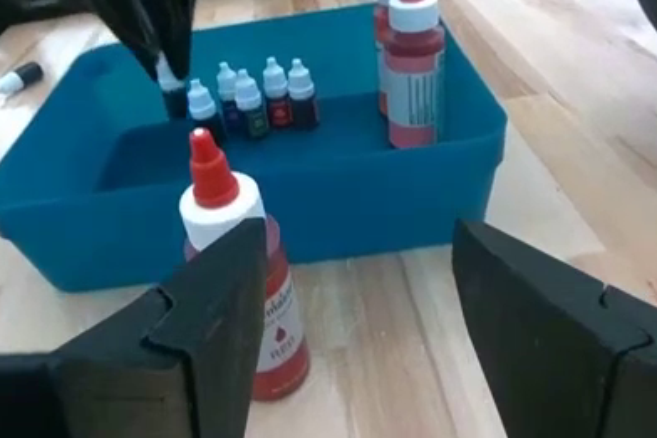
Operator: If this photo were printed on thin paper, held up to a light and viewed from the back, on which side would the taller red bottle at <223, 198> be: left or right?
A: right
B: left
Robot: A
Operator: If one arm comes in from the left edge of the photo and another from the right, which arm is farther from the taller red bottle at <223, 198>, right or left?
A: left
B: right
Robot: B
